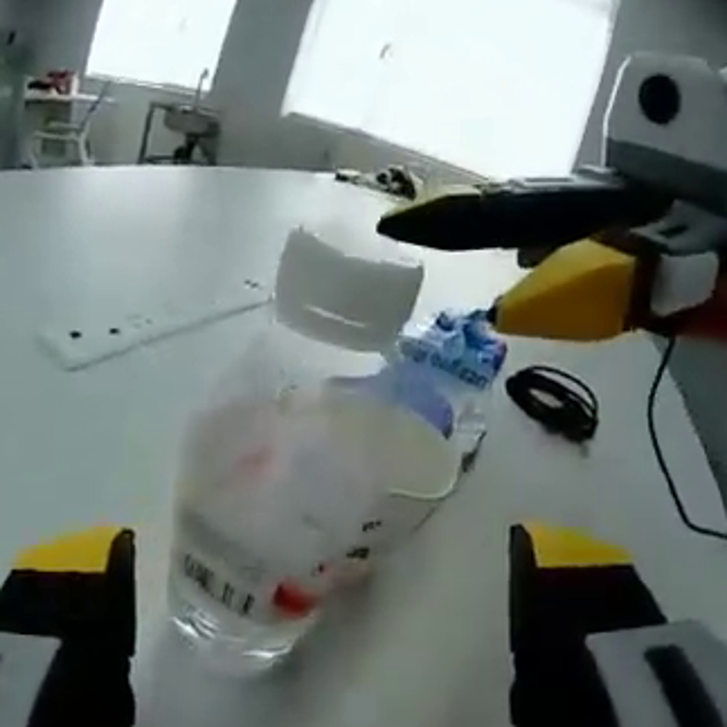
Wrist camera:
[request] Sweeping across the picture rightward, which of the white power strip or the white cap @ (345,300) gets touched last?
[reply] the white cap
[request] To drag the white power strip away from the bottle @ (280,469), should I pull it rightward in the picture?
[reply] no
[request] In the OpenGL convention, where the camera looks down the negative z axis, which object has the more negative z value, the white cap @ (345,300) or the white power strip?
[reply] the white power strip
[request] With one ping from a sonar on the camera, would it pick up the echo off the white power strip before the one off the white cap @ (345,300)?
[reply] no
